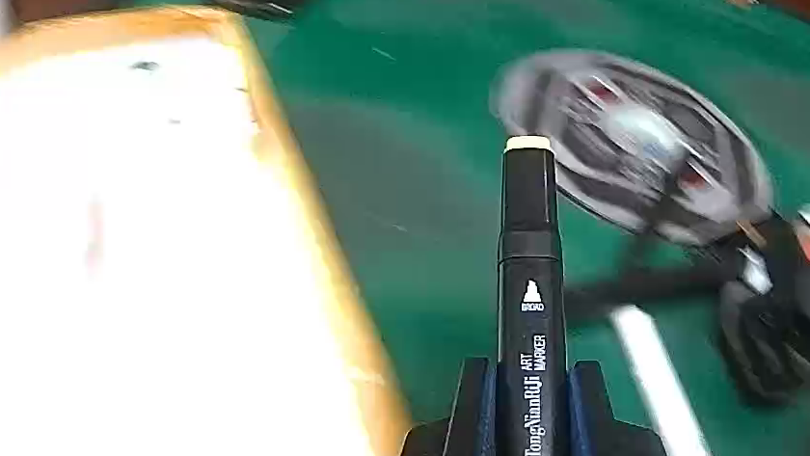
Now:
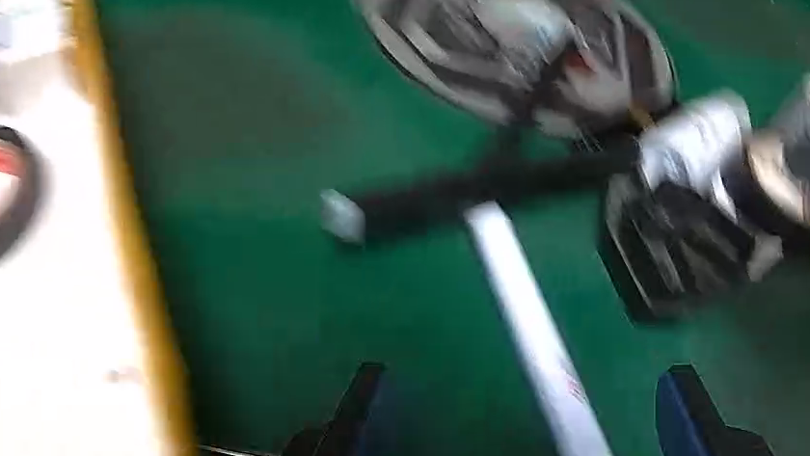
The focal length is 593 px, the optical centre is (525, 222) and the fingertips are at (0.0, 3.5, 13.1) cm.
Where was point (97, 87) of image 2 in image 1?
[293, 176]
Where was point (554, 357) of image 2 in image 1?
[688, 435]
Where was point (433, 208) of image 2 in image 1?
[583, 307]
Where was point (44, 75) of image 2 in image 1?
[225, 156]
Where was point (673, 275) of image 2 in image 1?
[778, 367]
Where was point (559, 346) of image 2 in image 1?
[694, 427]
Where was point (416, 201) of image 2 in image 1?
[570, 300]
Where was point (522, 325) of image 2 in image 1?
[657, 407]
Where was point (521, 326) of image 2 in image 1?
[656, 407]
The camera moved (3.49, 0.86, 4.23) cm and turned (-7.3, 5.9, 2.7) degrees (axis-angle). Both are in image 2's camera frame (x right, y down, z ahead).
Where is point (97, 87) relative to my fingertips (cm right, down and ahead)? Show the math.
In image 1: (293, 176)
Lens distortion: too large to triangulate
Depth ≈ 15.7 cm
Right of the camera ≈ -14.3 cm
Down from the camera ≈ -4.5 cm
Offset = (right, down, depth) - fingertips = (-14.3, -4.5, 15.7) - (0.0, 3.5, 13.1) = (-14.3, -8.0, 2.6) cm
Between the fingers? no
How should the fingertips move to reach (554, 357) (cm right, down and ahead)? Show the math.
In image 1: (688, 435)
Lens distortion: too large to triangulate
Depth ≈ 19.3 cm
Right of the camera = (x - centre x) · depth / focal length = (554 - 525) · 19.3 / 593 = 0.9 cm
Down from the camera = (y - centre y) · depth / focal length = (357 - 222) · 19.3 / 593 = 4.4 cm
Offset = (right, down, depth) - fingertips = (0.9, 4.4, 19.3) - (0.0, 3.5, 13.1) = (0.9, 0.9, 6.2) cm
Between the fingers? no
